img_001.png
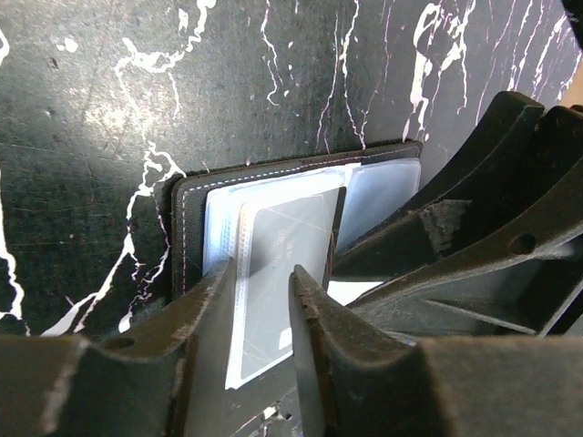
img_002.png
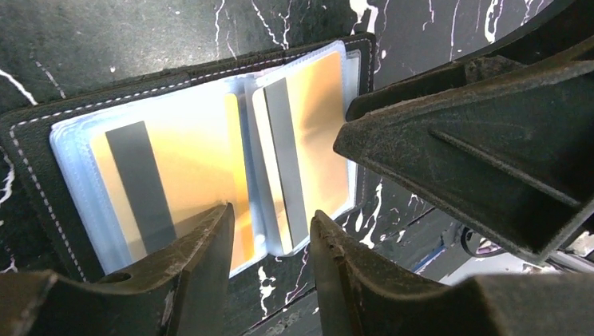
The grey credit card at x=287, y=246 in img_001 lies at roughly 16.4 cm from the camera.
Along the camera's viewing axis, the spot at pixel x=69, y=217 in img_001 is 10.7 cm out.
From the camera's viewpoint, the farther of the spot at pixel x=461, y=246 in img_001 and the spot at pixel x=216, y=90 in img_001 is the spot at pixel x=461, y=246 in img_001.
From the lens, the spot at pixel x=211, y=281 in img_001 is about 11.7 cm away.
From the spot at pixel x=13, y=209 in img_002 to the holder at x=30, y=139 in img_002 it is 2.5 cm.
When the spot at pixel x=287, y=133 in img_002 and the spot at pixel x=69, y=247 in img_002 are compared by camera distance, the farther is the spot at pixel x=287, y=133 in img_002.
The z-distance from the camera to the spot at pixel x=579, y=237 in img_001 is 14.9 cm.
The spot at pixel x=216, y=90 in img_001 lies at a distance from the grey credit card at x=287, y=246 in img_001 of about 6.9 cm.
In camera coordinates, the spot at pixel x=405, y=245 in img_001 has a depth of 20.3 cm.
